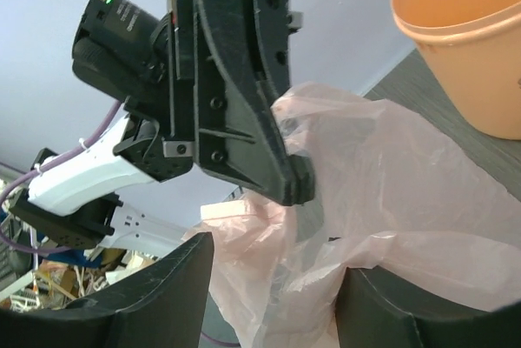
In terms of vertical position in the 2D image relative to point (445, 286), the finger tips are further up.
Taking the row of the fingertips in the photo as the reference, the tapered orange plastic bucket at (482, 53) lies above it.
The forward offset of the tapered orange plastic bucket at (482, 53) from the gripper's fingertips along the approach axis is 26.3 cm.
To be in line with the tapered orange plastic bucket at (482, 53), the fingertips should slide 21.9 cm to the right.
